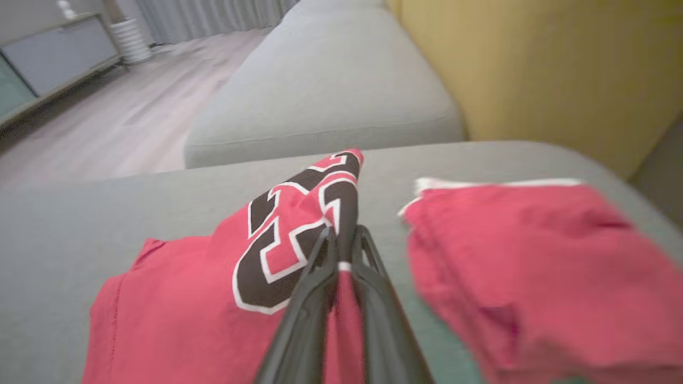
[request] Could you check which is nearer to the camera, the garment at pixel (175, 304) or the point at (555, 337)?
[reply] point at (555, 337)
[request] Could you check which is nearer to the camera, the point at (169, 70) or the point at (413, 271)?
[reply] point at (413, 271)
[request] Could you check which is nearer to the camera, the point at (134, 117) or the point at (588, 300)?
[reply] point at (588, 300)
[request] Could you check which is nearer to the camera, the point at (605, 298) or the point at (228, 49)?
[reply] point at (605, 298)
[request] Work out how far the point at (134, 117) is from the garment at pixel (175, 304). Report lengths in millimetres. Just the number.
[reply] 1883
